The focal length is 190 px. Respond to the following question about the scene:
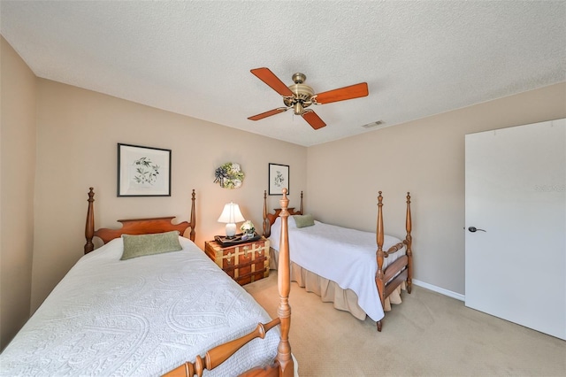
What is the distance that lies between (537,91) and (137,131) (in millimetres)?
4639

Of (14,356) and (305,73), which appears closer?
(14,356)

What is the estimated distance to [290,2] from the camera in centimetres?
113

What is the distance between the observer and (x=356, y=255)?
220 cm

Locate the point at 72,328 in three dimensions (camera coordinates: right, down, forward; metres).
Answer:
(-1.03, 0.68, 0.93)

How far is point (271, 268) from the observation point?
3.43 metres

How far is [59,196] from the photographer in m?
2.01

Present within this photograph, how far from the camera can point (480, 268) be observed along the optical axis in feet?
7.44

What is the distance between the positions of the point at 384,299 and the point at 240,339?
1844 mm

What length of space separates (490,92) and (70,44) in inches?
159

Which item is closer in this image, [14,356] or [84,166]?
[14,356]

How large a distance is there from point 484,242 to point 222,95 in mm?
3503

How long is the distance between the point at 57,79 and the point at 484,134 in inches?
186

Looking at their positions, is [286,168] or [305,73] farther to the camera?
[286,168]

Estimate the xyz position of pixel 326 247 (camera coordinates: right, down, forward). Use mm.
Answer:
(580, 779, 2537)

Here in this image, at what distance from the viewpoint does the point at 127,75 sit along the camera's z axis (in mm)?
1868

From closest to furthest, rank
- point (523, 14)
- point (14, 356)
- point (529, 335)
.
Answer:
point (14, 356)
point (523, 14)
point (529, 335)

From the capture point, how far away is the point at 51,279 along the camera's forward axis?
198 cm

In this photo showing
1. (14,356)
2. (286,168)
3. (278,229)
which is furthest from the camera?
(286,168)

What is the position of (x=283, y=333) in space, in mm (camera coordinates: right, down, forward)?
(2, 775, 1027)

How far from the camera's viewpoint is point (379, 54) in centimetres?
154

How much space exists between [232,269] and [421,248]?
2814 mm

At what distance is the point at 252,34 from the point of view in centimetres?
136
